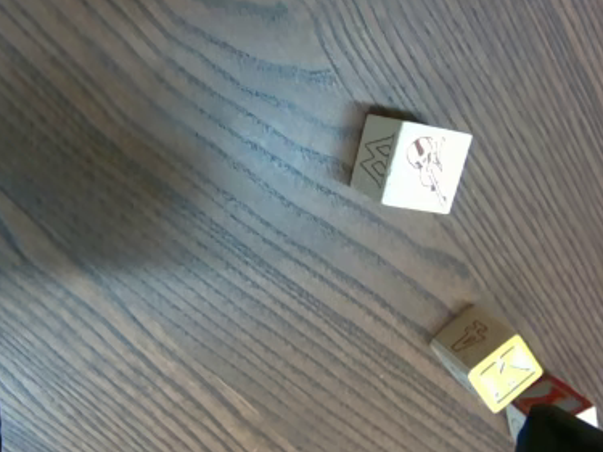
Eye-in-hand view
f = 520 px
So how far is the spot at pixel <505, 383> from the spot at pixel <428, 264>?
A: 9.1cm B: 6.2cm
=> B
How far off is the spot at pixel <299, 414> from whoever took this picture?
A: 5.2cm B: 2.4cm C: 24.9cm D: 11.4cm
=> C
what is distance of the spot at pixel <158, 31> to the camera
A: 28.2cm B: 18.2cm
=> B
45cm: is the spot at pixel <428, 264> farther than that from the camera?
A: Yes B: No
=> B
Can you tell how far the spot at pixel <192, 348> is from the camera?
A: 22.0cm B: 13.8cm
=> A
dist the spot at pixel <386, 111> to the spot at pixel <158, 31>?
A: 9.5cm B: 39.5cm C: 15.3cm D: 24.6cm
=> A
What's the distance from my viewpoint to the spot at pixel <296, 201>?
A: 21.8cm B: 36.7cm C: 12.9cm D: 7.7cm
=> A
What's the range from the camera to the spot at pixel <386, 111>?
A: 14.6cm B: 9.7cm C: 22.0cm
=> C
